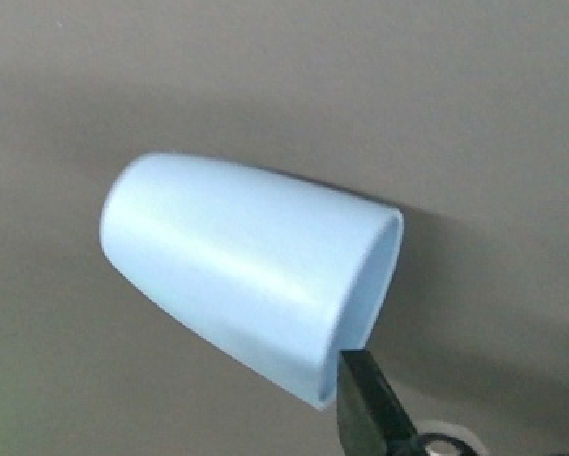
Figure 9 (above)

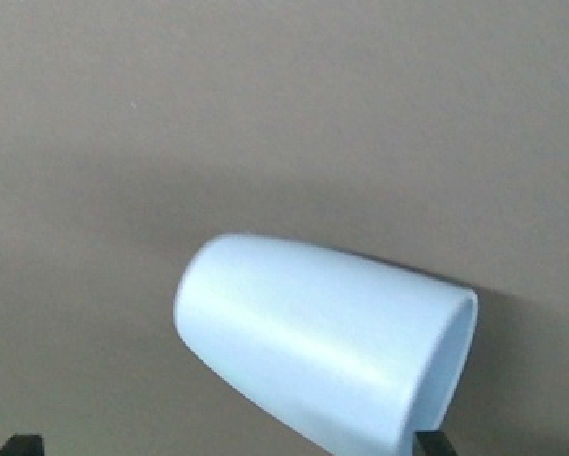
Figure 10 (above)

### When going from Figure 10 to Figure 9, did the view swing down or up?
Down

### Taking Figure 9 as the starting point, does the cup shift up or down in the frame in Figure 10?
Down

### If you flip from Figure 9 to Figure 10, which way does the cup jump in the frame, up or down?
Down

